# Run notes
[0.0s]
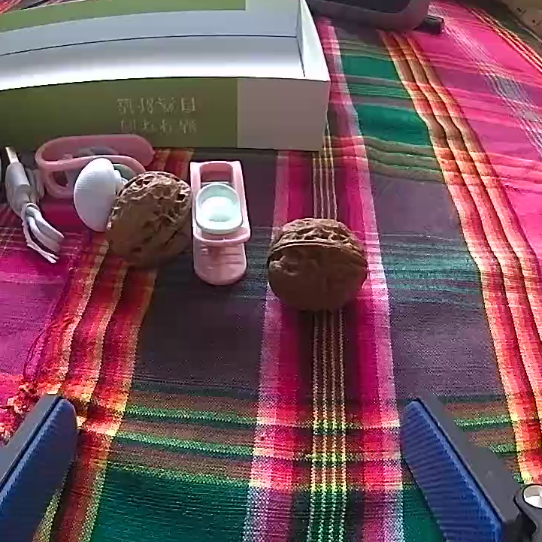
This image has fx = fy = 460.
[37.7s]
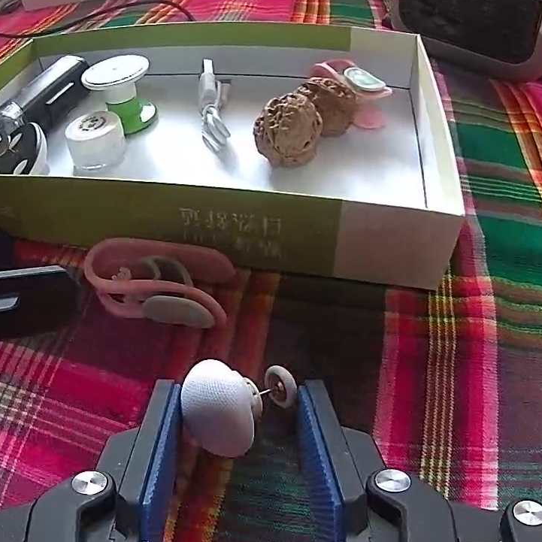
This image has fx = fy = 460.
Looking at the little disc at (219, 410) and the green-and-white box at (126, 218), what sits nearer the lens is the little disc.
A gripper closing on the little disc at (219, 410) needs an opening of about 1.9 centimeters.
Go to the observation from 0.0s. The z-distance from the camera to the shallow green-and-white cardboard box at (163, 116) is 18.7 centimeters.
